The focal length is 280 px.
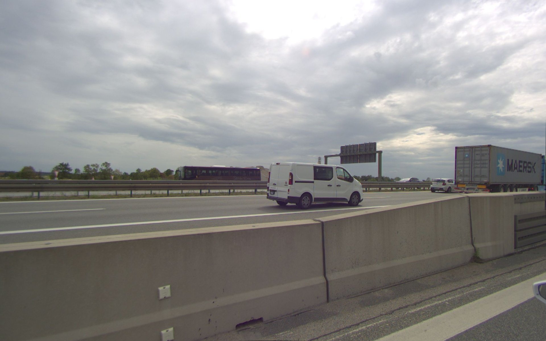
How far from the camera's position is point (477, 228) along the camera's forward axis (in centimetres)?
522

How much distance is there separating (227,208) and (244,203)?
6.51 ft

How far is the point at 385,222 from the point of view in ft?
12.9

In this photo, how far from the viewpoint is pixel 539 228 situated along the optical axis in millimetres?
6866

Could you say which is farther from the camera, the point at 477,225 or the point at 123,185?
the point at 123,185

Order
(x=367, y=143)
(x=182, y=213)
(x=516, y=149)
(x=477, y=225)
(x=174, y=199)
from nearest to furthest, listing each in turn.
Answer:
(x=477, y=225) < (x=182, y=213) < (x=174, y=199) < (x=516, y=149) < (x=367, y=143)

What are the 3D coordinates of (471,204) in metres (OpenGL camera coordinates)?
(3.68, -0.57, -5.23)

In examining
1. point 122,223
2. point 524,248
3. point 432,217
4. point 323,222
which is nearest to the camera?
point 432,217

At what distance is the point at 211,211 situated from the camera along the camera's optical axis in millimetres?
9894

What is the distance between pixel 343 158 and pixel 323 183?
56.0m

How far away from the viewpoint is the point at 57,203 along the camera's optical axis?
11364 millimetres

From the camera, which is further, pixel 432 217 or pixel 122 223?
pixel 122 223

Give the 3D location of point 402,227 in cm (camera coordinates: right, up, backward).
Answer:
(188, -78, -413)

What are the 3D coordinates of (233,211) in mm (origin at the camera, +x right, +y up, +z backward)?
(-1480, -1343, -9947)

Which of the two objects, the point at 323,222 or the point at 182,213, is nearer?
the point at 323,222

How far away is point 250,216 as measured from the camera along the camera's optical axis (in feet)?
30.2

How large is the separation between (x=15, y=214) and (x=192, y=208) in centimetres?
531

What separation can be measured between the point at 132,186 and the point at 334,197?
1096 centimetres

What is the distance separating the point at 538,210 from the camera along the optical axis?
6.54 m

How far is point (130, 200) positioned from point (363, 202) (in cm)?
1134

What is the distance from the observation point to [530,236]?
6.28m

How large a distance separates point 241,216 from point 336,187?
5.56m

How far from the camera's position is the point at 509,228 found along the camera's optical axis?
5705mm
